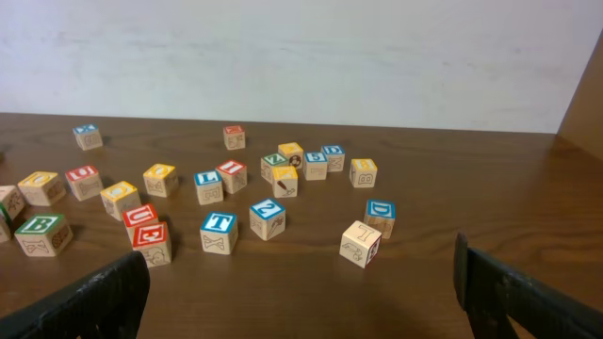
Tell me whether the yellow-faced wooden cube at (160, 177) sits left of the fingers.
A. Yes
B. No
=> A
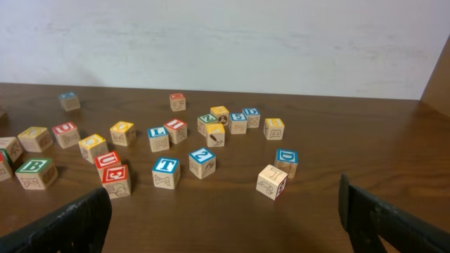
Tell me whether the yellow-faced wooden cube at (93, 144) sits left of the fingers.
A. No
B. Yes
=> B
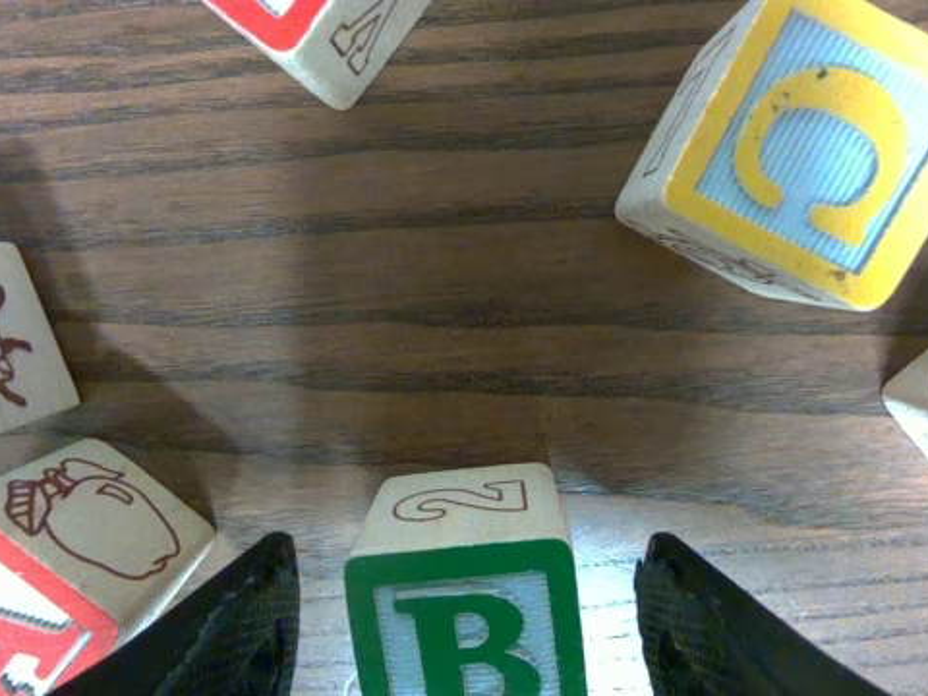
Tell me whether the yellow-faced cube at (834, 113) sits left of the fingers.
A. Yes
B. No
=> B
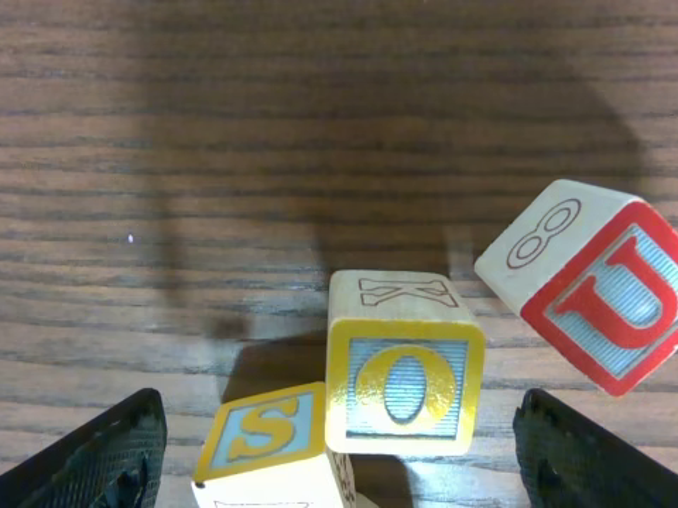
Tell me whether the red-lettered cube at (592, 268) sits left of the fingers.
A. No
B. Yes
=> A
